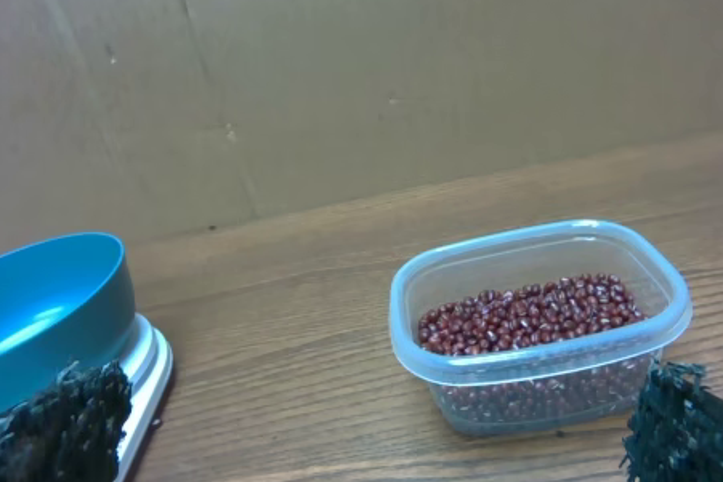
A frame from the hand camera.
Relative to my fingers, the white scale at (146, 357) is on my left.
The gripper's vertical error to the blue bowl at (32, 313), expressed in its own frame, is 184 mm down.
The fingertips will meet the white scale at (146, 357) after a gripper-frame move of 176 mm to the left, 186 mm down and 222 mm forward.
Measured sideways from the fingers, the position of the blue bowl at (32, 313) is 291 mm to the left.
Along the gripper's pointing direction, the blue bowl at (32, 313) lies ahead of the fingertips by 272 mm.
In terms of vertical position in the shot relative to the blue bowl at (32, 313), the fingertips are further down.
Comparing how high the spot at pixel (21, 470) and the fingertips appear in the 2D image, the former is lower.
